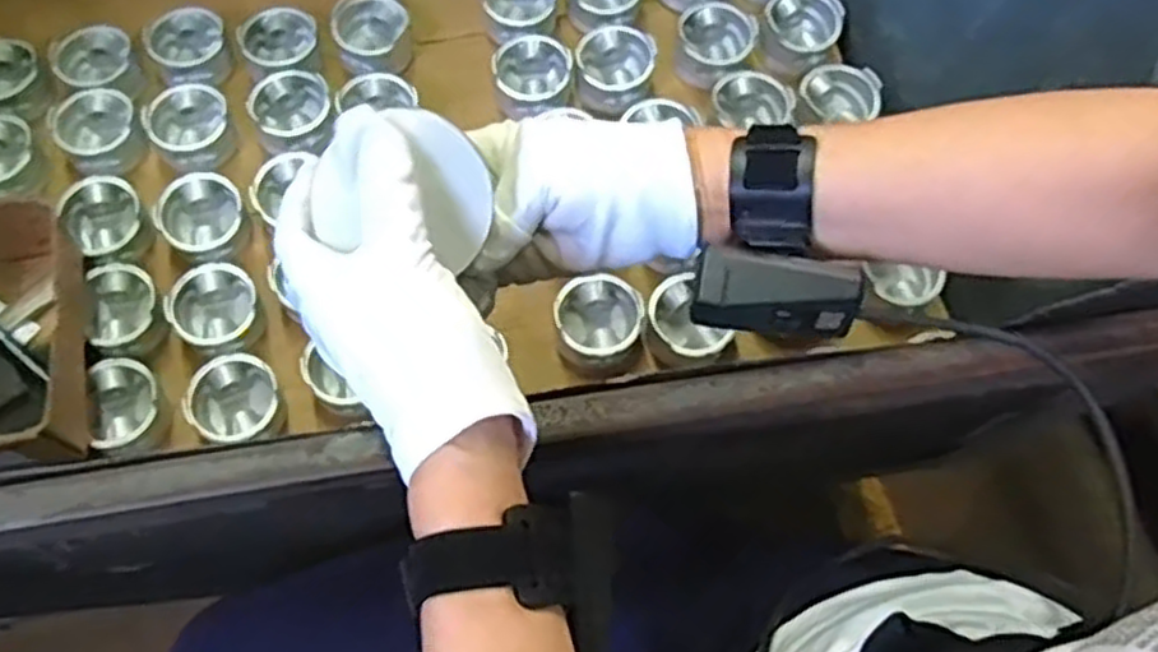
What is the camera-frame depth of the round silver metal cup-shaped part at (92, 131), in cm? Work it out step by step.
Opposite edges: (50, 134), (144, 134)
True size across the view: about 9.4 cm
Size in the image = 144 - 50 = 94 px
Focal length: about 890 px
Depth = focal length * true size / size in the image = 890 * 9.4 / 94 = 89.0 cm
